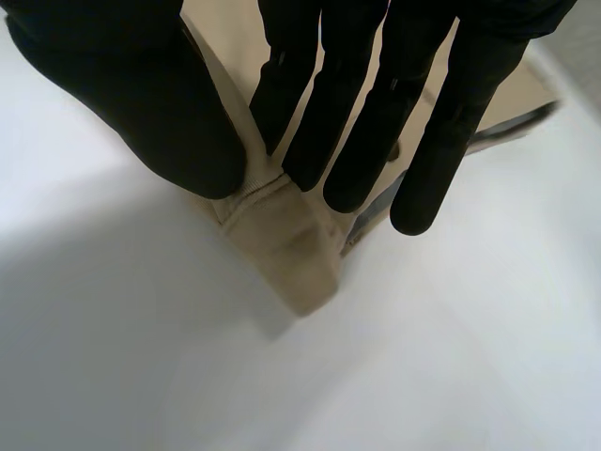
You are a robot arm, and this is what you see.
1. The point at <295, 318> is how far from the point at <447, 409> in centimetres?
9.2 centimeters
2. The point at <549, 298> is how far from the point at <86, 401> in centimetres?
27.7 centimeters
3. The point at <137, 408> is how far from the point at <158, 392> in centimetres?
0.9 centimeters
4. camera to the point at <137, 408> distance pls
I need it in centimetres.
14.0 centimeters
